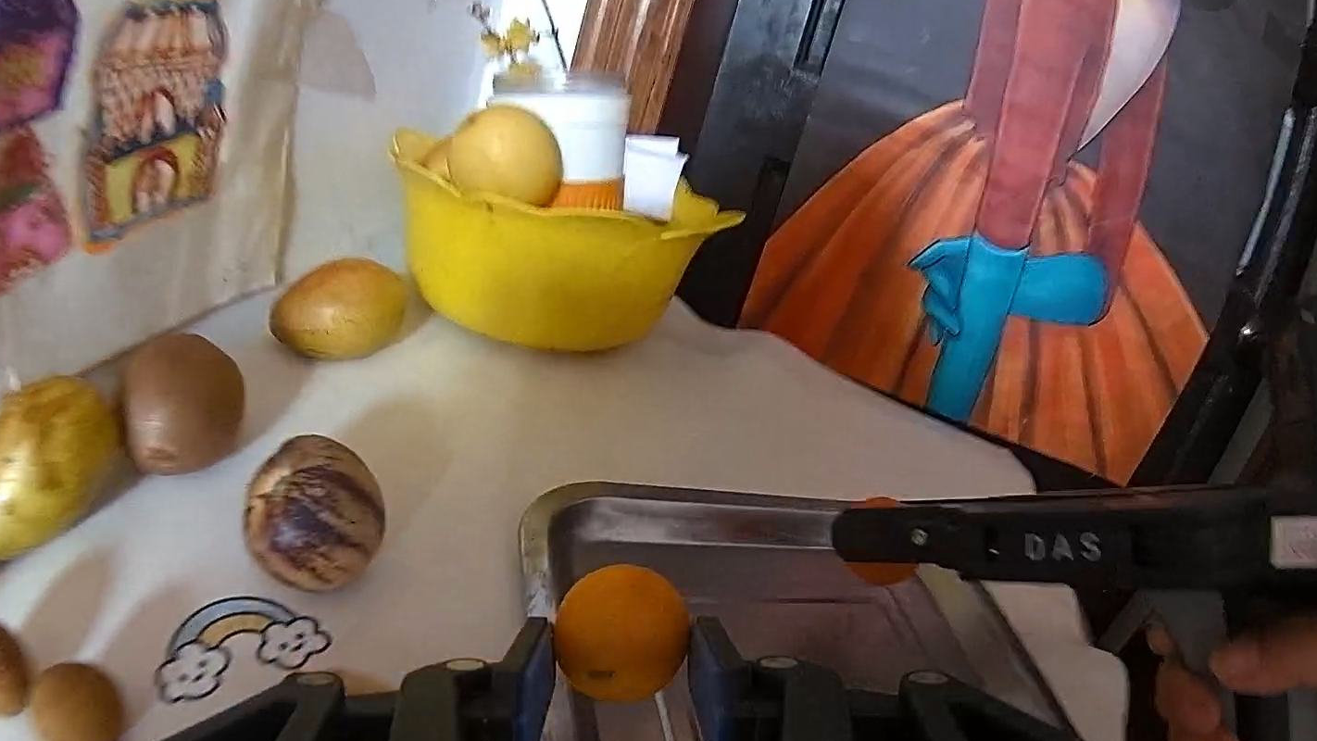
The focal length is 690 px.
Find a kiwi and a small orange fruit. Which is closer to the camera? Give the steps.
Kiwi: at (182, 402), depth ≈ 22.1 cm
Small orange fruit: at (621, 633), depth ≈ 15.3 cm
Compare the depths: 15.3 < 22.1
Closer: small orange fruit
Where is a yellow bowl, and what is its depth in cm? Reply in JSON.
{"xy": [548, 271], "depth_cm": 34.5}
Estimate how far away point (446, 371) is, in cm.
35.7
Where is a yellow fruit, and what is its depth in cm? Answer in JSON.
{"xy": [506, 154], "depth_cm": 29.7}
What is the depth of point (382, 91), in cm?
35.8
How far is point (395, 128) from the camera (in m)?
0.39
